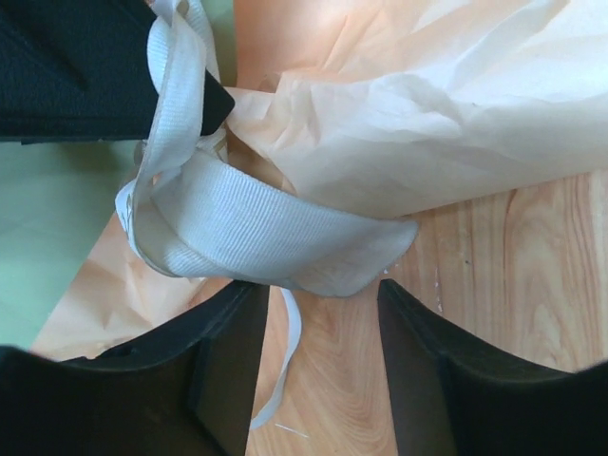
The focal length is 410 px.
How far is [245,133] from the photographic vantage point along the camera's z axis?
0.363 ft

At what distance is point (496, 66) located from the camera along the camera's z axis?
87 millimetres

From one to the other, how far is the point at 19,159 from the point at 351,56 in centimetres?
10.5

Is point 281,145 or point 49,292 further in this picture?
point 49,292

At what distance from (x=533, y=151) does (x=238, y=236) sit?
7.5 cm

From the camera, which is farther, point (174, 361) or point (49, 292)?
point (49, 292)

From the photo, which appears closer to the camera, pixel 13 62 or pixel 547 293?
pixel 13 62

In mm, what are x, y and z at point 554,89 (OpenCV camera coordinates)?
(52, -29, 83)

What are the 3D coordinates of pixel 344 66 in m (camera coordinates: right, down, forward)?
(0.011, -0.042, 0.106)

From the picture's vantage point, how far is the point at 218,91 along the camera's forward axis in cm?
10.8

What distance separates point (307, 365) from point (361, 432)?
43mm

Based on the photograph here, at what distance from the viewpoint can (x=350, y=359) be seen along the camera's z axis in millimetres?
193

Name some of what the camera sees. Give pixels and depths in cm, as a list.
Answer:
- paper (480, 114): 8.8 cm
- ribbon (261, 229): 10.9 cm

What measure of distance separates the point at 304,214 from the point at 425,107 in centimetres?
4.0

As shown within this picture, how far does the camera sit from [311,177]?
0.106 metres

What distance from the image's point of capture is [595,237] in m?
0.124

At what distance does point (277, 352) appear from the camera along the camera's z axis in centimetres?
21.8

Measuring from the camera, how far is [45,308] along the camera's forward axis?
5.27 inches
